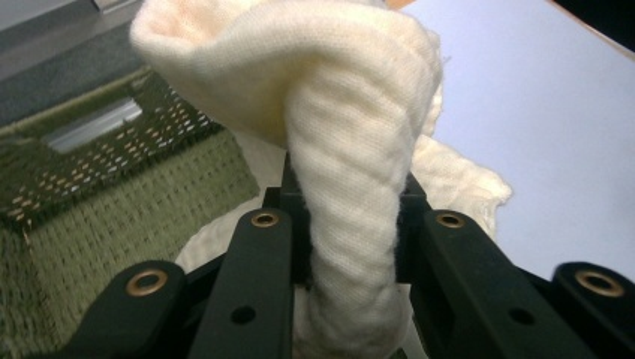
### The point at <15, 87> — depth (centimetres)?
The camera is 118.2 centimetres from the point at <15, 87>.

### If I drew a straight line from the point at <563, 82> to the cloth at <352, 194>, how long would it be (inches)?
Roughly 19.3 inches in a straight line.

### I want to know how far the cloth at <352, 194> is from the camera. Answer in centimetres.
Approximately 7.7 centimetres.

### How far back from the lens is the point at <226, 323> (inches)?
Maybe 1.9 inches.

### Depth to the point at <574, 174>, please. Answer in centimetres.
Approximately 37.3 centimetres.

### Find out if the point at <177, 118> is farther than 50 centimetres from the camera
no

